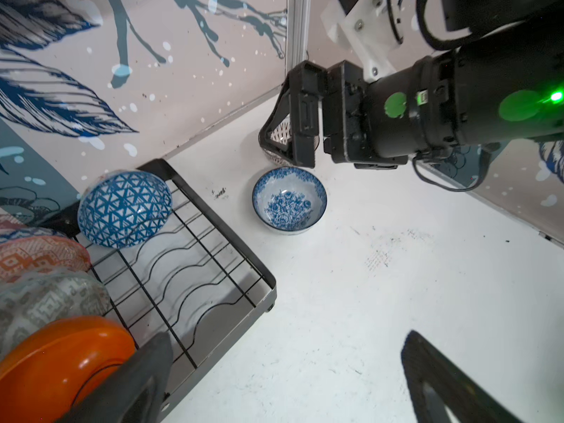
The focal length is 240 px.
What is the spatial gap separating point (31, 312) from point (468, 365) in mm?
543

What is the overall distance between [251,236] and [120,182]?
0.20 metres

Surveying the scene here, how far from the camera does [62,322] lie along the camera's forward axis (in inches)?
9.26

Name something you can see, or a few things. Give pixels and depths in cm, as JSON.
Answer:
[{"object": "brown-lattice bowl", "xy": [280, 130], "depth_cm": 21.5}]

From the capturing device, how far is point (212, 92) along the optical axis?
53.5 centimetres

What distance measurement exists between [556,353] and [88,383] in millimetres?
580

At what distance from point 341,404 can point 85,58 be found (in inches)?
22.28

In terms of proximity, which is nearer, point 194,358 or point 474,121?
point 474,121

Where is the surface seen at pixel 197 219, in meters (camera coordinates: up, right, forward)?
(-0.011, -0.136, 0.388)

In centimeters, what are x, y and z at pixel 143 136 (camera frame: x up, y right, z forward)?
(14.0, -27.7, 47.7)

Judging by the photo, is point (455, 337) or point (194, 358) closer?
point (194, 358)

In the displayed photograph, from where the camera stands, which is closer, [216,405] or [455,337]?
[216,405]

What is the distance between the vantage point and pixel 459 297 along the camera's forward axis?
13.82 inches

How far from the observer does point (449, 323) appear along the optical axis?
13.11 inches

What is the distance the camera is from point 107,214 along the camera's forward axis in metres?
0.36

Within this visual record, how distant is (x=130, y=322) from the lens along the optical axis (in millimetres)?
307

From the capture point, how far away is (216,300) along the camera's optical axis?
32.4 cm

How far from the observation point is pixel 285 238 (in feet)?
1.31
